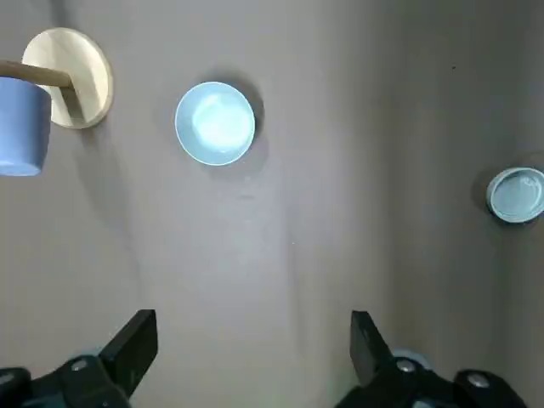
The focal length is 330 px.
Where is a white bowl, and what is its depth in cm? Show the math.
Pixel: (215, 121)
Edge pixels: (215, 82), (215, 165)
Apparent span = 165 − 82 = 83 px
Actual span ≈ 12.3 cm
Depth = focal length × actual span / apparent span = 330 × 12.3 / 83 = 48.9 cm
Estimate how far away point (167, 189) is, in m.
0.56
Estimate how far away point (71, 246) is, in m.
0.61
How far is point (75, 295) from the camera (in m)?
0.64
